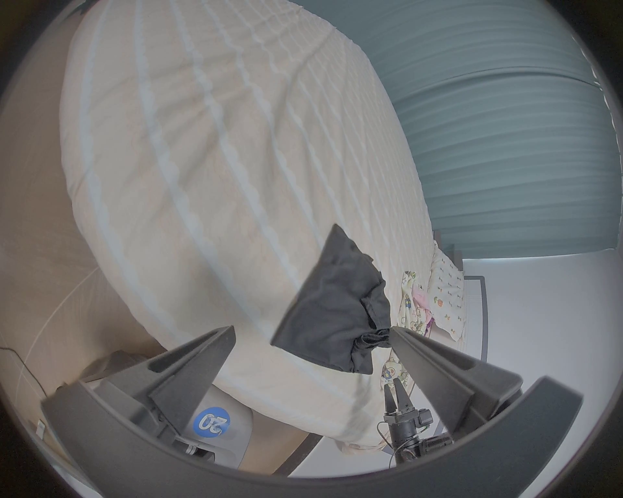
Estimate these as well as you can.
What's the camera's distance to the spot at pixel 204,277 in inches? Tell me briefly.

Roughly 5.9 inches from the viewpoint.

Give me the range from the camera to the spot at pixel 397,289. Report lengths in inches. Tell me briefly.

That's 20.8 inches.

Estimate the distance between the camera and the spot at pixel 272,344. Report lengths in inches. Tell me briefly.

Approximately 7.7 inches.

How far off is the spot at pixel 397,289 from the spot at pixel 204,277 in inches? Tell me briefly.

It comes to 22.2 inches.

